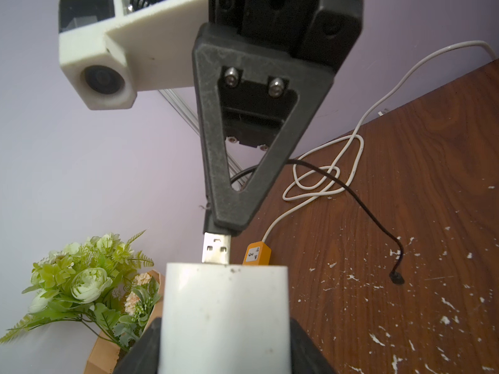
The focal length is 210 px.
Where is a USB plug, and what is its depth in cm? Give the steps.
Position in the image: (215, 248)
Edge pixels: (203, 247), (229, 250)
Span in the image = √((229 - 203)² + (250 - 247)²) = 26 px
Actual span ≈ 1.1 cm
Depth = focal length × actual span / span in the image = 210 × 1.1 / 26 = 8.9 cm
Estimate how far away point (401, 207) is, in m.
0.335
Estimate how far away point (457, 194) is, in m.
0.290
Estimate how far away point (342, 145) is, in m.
0.535
